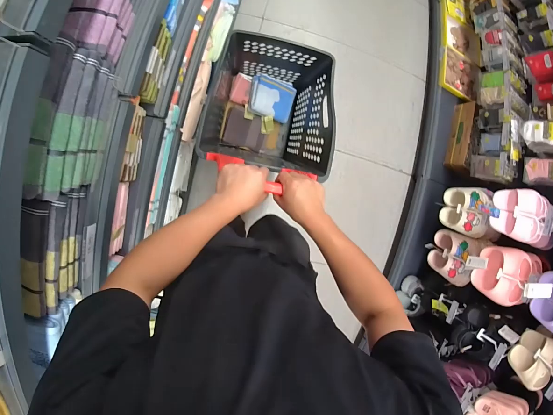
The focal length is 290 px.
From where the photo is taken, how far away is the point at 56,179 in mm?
268

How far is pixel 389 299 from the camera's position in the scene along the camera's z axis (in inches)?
16.84

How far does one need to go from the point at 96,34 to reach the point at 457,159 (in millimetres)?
1808

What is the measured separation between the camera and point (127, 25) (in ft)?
1.184

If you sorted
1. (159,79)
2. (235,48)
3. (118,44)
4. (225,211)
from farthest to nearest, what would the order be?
1. (235,48)
2. (159,79)
3. (225,211)
4. (118,44)

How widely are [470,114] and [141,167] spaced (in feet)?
5.839

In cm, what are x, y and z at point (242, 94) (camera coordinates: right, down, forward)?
(-15.4, -52.8, 126.4)

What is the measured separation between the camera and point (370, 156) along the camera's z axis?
162.8cm

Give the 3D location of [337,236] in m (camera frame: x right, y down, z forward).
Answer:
(0.109, 0.052, 0.504)

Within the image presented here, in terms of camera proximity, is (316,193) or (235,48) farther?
(235,48)

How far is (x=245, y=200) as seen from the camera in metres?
0.525

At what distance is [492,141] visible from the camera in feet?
4.128

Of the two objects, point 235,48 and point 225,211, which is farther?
point 235,48

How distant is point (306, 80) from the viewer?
1.181m

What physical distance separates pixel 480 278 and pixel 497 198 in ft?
1.173

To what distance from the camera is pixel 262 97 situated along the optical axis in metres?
1.211

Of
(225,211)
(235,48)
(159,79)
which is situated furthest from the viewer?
(235,48)

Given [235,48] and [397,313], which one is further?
[235,48]

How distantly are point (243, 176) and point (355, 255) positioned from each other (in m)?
0.248

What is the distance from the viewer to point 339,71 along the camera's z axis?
1535 mm

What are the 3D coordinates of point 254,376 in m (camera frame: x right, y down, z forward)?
(-0.016, 0.149, 0.222)

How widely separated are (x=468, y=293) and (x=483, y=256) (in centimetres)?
35.1

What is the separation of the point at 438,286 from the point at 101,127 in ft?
5.601
